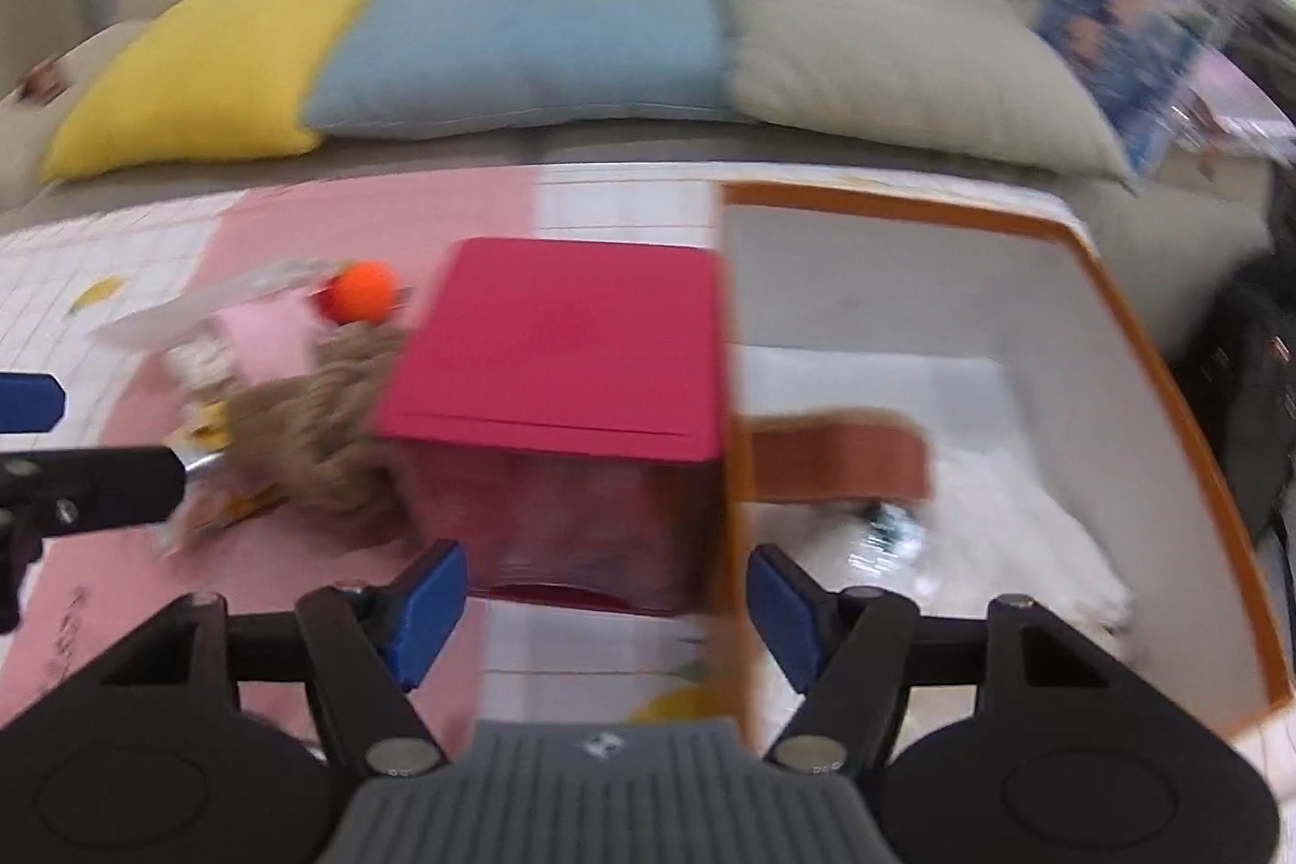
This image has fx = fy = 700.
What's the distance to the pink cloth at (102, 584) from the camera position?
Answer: 30.2 cm
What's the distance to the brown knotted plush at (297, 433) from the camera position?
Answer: 29.2 cm
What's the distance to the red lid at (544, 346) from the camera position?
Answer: 25.4 cm
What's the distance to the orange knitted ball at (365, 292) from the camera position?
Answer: 42.0 cm
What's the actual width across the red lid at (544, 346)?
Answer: 11.6 cm
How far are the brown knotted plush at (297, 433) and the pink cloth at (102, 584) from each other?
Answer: 16.9 cm
